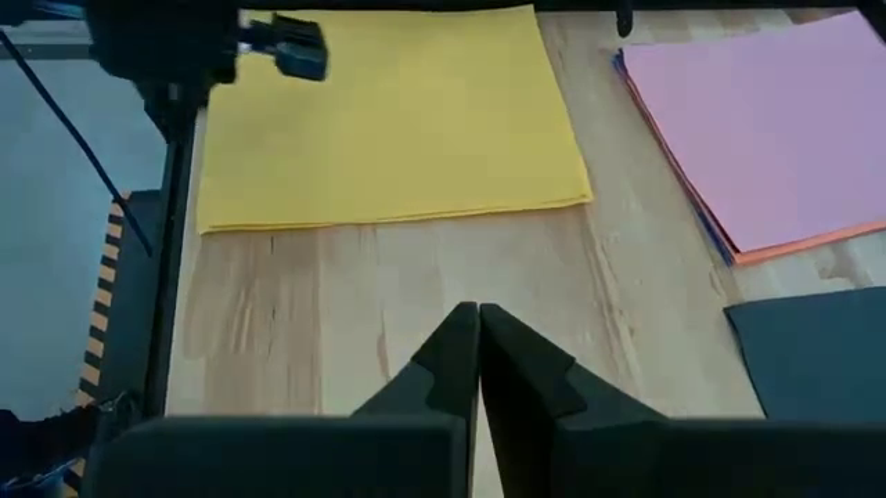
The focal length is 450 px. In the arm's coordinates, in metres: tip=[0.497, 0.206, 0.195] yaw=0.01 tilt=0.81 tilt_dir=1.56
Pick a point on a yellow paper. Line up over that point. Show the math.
Yellow paper: at (381, 118)
Spot straight below the gripper: (450, 414)
Error right in the image: about -0.061 m
Error up in the image: about 0.243 m
Image right, in the arm's axes = (cos(yaw), sin(yaw)) = (cos(0.01), sin(0.01)) = (1.000, 0.010)
Image up, in the arm's axes = (-sin(yaw), cos(yaw)) = (-0.010, 1.000)
Move = error right * image right + error up * image up = -0.061 * (1.000, 0.010) + 0.243 * (-0.010, 1.000) = (-0.063, 0.242) m
Target = tip + move = (0.497, 0.206) + (-0.063, 0.242) = (0.434, 0.448) m
Distance to move = sqrt((-0.063)^2 + 0.242^2) = 0.250 m
Already lined up (within 0.02 m)? 0.250 >= 0.02, so no
